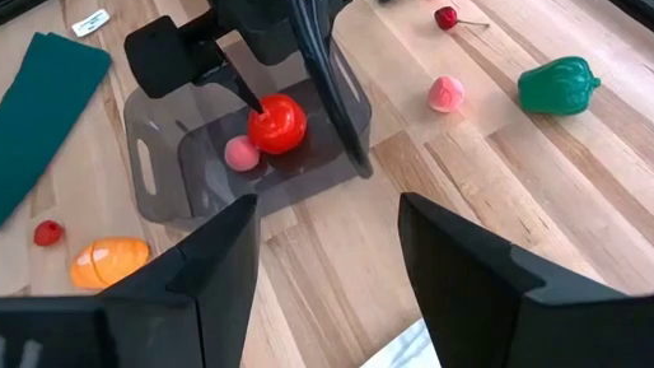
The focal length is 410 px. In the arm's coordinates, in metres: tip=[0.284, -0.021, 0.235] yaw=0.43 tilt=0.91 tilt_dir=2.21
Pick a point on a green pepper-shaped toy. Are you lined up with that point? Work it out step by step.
Green pepper-shaped toy: at (557, 85)
Going straight down, the gripper lands at: (392, 321)
Offset right in the picture ≈ 0.154 m
Offset up in the picture ≈ 0.167 m
Picture right, in the arm's axes = (cos(yaw), sin(yaw)) = (cos(0.43), sin(0.43)) = (0.909, 0.417)
Picture up, in the arm's axes = (-sin(yaw), cos(yaw)) = (-0.417, 0.909)
Move = offset right * picture right + offset up * picture up = 0.154 * (0.909, 0.417) + 0.167 * (-0.417, 0.909) = (0.070, 0.216) m
Goal = tip + move = (0.284, -0.021) + (0.070, 0.216) = (0.354, 0.195) m
Distance to move = sqrt(0.070^2 + 0.216^2) = 0.227 m
Lined up (within 0.02 m)? 0.227 >= 0.02, so no
